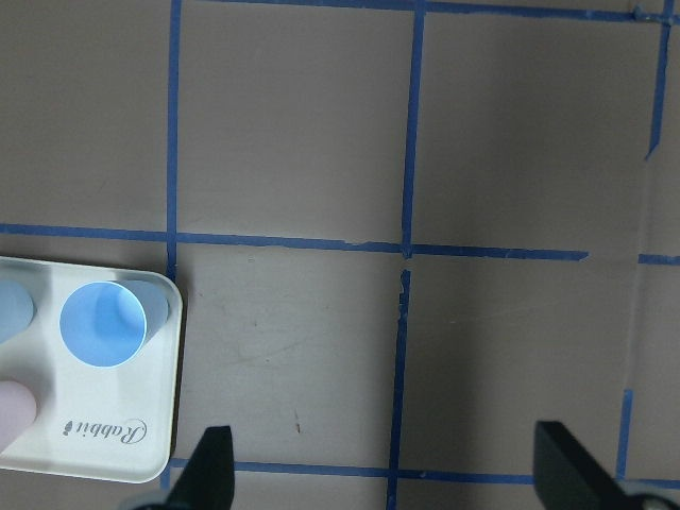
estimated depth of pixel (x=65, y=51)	48.8 centimetres.
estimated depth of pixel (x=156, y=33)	48.7 centimetres.
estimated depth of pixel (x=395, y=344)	51.3 centimetres.
